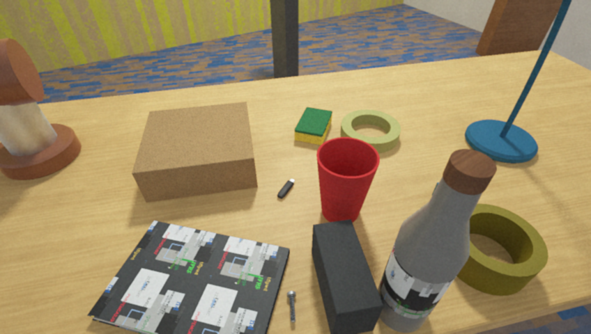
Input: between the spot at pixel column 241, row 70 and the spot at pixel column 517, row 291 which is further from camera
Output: the spot at pixel column 241, row 70
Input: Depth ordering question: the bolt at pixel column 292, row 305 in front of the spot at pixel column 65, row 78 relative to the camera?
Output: yes
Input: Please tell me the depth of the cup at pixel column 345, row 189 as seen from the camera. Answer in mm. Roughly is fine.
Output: Close to 396 millimeters.
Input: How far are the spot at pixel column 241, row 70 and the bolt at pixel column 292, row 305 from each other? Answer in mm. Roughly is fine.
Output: About 2031 millimeters, straight-line.
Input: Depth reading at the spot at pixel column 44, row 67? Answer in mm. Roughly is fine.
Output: About 2178 millimeters.
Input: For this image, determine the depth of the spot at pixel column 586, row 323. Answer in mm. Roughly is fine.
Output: It's about 937 millimeters away.
